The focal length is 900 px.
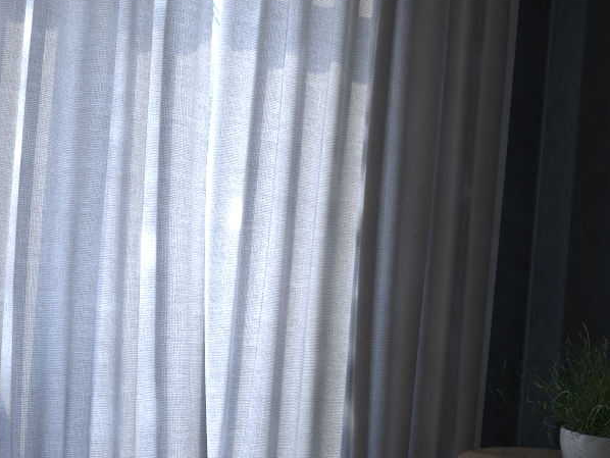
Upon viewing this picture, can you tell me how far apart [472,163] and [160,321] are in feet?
3.52

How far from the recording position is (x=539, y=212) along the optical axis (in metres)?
3.03

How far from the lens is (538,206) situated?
9.97 feet

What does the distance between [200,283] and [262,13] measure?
0.75m

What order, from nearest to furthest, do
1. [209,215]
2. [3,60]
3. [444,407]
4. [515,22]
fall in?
1. [3,60]
2. [209,215]
3. [444,407]
4. [515,22]

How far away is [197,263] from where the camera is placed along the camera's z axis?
7.97 feet

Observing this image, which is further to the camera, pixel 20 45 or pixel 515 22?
pixel 515 22

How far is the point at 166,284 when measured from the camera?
2350 millimetres

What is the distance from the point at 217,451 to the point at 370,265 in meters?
0.67

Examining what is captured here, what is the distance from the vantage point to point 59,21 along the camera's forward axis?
232 centimetres

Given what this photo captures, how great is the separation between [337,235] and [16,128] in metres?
0.89

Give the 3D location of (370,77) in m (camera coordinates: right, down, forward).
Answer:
(0.19, -0.44, 2.65)

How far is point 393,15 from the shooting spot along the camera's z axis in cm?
263

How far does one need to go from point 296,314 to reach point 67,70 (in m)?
0.88

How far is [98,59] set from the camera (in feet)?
7.64

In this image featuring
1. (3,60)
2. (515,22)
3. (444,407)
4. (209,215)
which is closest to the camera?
(3,60)

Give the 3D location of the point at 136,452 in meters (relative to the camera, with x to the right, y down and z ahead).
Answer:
(-0.44, 0.58, 2.36)

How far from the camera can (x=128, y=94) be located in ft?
7.74

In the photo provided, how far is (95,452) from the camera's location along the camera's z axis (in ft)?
7.57

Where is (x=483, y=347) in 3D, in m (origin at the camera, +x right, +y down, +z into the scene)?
(0.55, 0.36, 2.75)

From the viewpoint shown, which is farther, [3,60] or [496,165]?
[496,165]

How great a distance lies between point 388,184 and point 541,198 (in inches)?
26.8

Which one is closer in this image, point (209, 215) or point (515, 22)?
point (209, 215)
